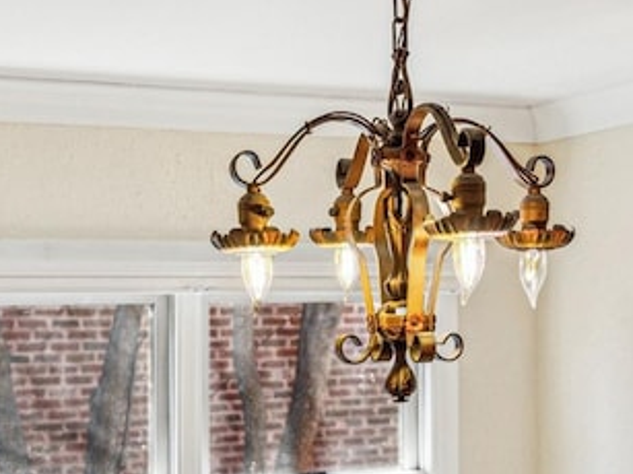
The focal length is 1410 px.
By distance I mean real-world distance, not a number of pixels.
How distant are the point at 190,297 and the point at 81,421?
0.48 meters

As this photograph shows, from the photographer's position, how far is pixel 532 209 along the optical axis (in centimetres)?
211

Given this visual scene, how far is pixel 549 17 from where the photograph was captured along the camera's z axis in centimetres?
314

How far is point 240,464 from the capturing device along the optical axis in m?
4.38

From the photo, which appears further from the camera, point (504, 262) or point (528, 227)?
point (504, 262)

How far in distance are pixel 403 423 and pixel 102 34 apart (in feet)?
6.00

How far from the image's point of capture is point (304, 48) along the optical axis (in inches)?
139

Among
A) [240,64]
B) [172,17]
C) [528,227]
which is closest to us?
[528,227]

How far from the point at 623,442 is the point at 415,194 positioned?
8.03 feet

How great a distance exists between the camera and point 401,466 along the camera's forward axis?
460 cm

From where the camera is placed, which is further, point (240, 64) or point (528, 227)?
point (240, 64)

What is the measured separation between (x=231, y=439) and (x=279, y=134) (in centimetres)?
95

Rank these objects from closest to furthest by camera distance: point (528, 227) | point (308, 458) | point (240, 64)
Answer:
point (528, 227) < point (240, 64) < point (308, 458)

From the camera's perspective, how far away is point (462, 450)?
15.0 feet

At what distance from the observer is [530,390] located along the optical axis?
15.3 ft

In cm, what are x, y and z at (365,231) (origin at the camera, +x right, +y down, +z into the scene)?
(7, -1, 212)

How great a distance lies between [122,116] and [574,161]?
4.62ft

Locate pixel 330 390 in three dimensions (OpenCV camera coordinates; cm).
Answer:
(5, 49, 449)

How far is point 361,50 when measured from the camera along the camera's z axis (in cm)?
356

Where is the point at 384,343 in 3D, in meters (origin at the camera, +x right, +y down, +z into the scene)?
(0.10, 0.15, 2.01)

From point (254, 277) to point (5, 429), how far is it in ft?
6.87

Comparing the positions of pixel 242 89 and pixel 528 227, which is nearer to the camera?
pixel 528 227

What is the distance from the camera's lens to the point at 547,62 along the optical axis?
373cm
